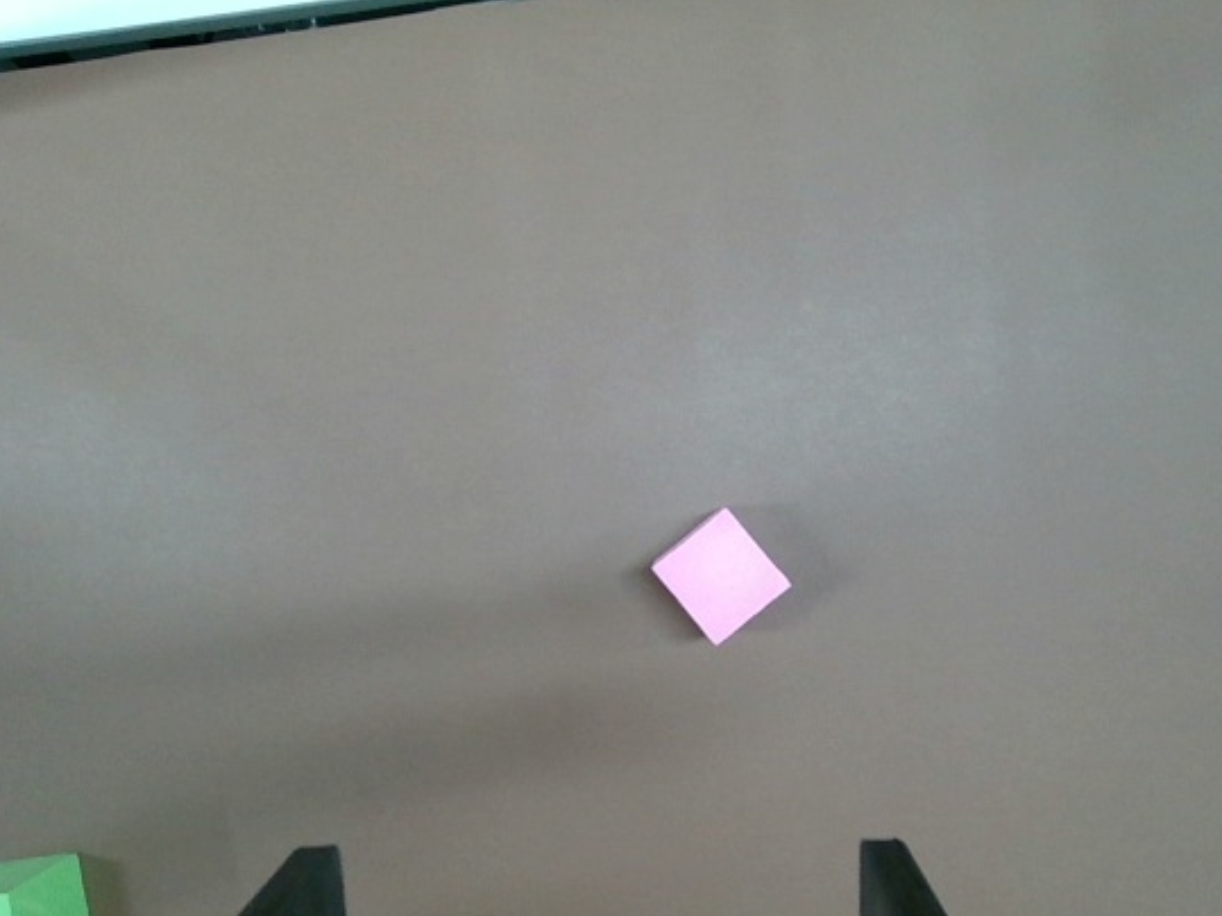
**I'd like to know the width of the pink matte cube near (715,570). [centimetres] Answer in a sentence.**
The span of the pink matte cube near (715,570) from edge to edge is 5.9 cm.

